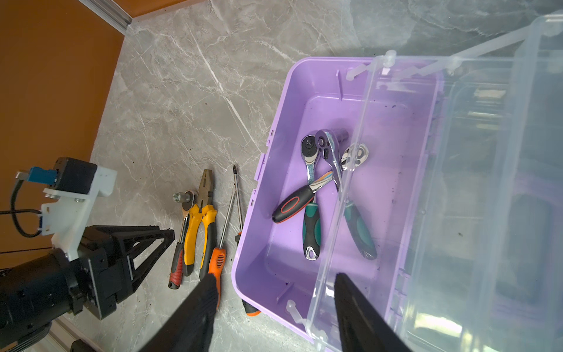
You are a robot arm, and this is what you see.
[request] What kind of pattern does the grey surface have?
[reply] It has a marble-like pattern with pale veins running through it.
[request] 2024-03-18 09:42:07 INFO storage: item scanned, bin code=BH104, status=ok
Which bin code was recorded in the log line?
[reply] The recorded bin code was BH104.
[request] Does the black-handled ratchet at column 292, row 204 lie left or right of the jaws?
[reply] right
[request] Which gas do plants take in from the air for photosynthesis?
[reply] Carbon dioxide
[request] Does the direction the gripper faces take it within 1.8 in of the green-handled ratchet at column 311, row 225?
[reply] No
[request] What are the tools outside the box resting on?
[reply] A grey, marble-look surface
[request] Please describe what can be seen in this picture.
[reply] An open purple plastic box with a clear lid sits on a grey surface, with a few ratchet-style hand tools inside it. Pliers and other hand tools lie beside the box. Black gripper parts show at the left and along the bottom edge.
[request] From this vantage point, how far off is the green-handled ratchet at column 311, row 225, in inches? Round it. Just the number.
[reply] 10
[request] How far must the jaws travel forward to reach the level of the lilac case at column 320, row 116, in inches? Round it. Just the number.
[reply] 9
